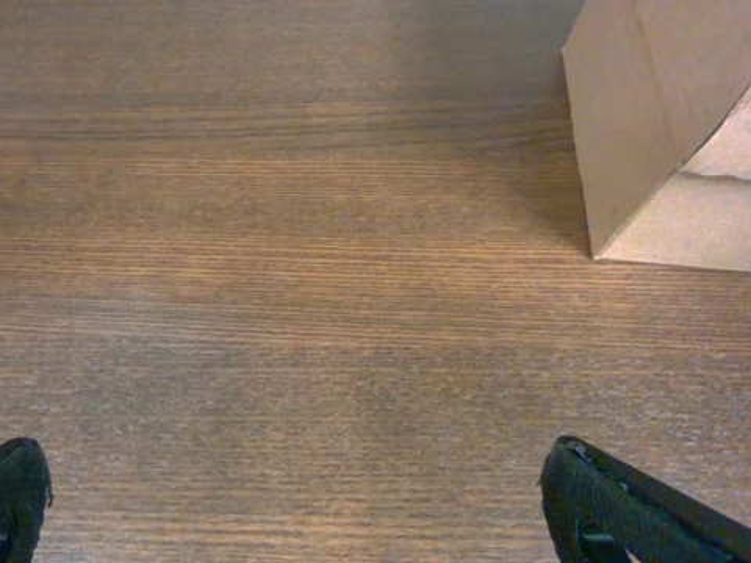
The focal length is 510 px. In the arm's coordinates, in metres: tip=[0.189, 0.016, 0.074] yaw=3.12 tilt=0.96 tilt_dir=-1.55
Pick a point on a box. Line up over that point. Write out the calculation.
Box: pixel (681, 64)
Where the gripper would land: (311, 506)
Gap right in the picture ~ 0.120 m
Gap up in the picture ~ 0.124 m
Picture right, in the arm's axes = (cos(yaw), sin(yaw)) = (cos(3.12), sin(3.12)) = (-1.000, 0.022)
Picture up, in the arm's axes = (-sin(yaw), cos(yaw)) = (-0.022, -1.000)
Move = gap right * picture right + gap up * picture up = 0.120 * (-1.000, 0.022) + 0.124 * (-0.022, -1.000) = (-0.123, -0.121) m
Goal = tip + move = (0.189, 0.016) + (-0.123, -0.121) = (0.066, -0.105) m
Length of the move = sqrt((-0.123)**2 + (-0.121)**2) = 0.173 m
Lined up before moving (within 0.02 m)? 0.173 >= 0.02, so no
